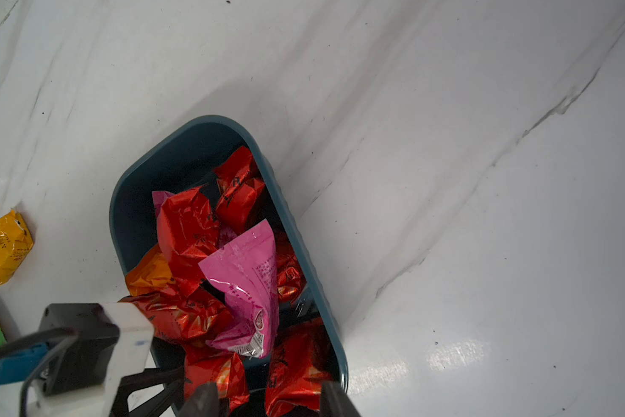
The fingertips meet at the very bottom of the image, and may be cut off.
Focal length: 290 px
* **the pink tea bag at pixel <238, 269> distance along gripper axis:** 10.0 cm
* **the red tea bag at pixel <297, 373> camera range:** 20.4 cm
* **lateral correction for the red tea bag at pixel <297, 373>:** Right
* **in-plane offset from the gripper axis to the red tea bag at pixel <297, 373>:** 1.8 cm to the right, 8.5 cm down
